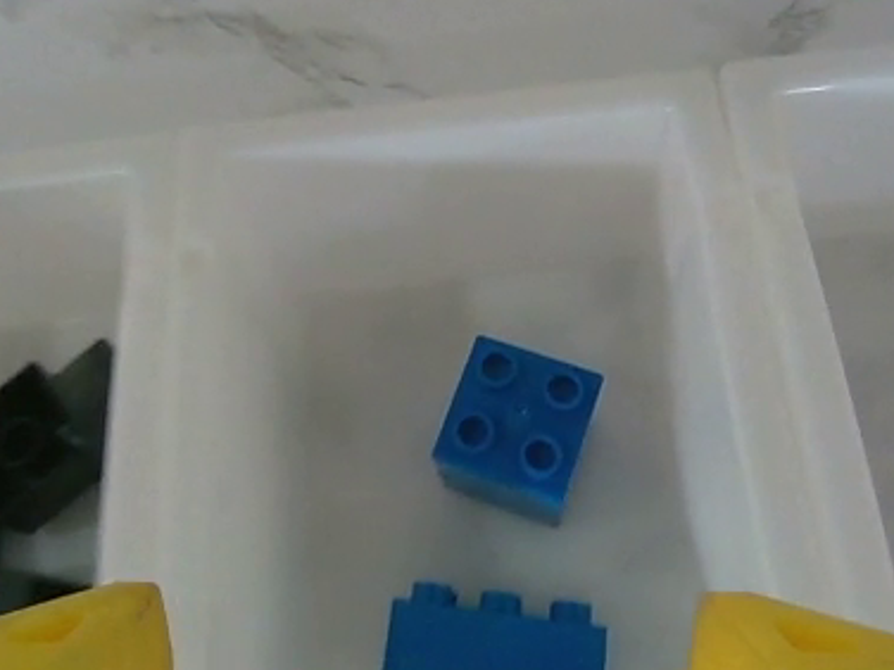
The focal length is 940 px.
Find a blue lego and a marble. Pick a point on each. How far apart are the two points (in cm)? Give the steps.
Blue lego: at (486, 654), depth ≈ 20.2 cm
Marble: at (1, 17), depth ≈ 34.3 cm
Offset in the image plane ≈ 24.5 cm
Depth offset = 34.3 - 20.2 = 14.1 cm
Distance = √(offset in the image plane² + depth offset²) = √(24.5² + 14.1²) = 28.3 cm
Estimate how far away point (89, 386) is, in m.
0.239
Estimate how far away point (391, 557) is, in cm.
24.4
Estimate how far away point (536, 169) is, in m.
0.216
